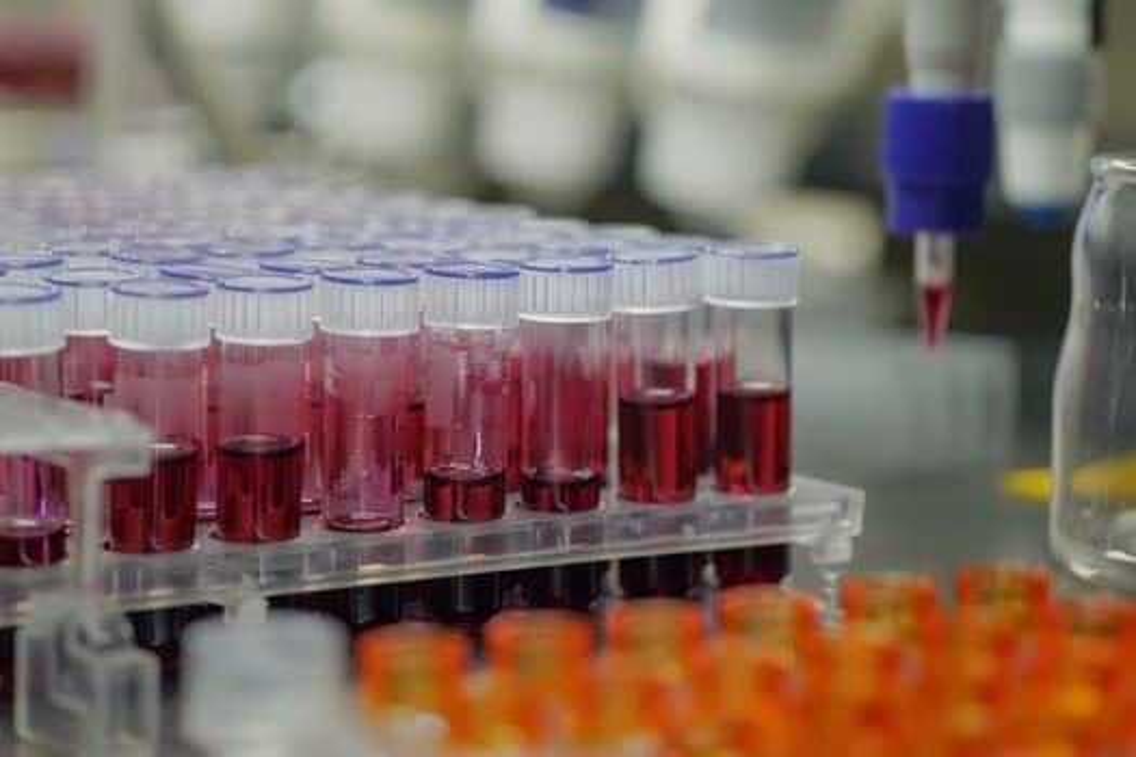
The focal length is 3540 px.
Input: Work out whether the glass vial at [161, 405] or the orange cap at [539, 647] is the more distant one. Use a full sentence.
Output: Ranking the glass vial at [161, 405] and the orange cap at [539, 647] by depth, the farther comes out as the glass vial.
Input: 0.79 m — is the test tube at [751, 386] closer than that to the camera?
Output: yes
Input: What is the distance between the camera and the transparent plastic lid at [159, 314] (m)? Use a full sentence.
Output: Along the camera's viewing axis, the transparent plastic lid at [159, 314] is 0.452 m out.
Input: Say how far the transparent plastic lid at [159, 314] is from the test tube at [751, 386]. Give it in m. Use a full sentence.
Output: The actual distance between the transparent plastic lid at [159, 314] and the test tube at [751, 386] is close to 0.090 m.
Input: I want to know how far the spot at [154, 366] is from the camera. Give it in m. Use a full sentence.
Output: Seen from the camera, the spot at [154, 366] lies at a depth of 0.457 m.
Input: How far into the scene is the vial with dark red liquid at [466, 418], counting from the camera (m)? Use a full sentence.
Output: The z-distance from the camera to the vial with dark red liquid at [466, 418] is 0.477 m.
